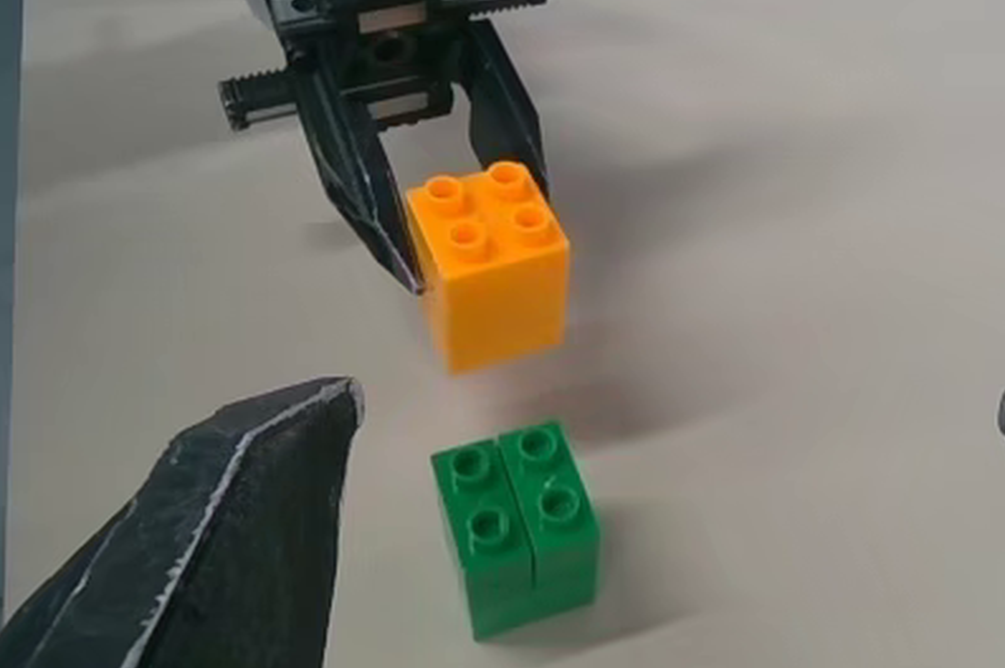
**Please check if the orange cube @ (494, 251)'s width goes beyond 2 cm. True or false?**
true

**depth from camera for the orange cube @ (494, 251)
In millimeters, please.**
approx. 226 mm

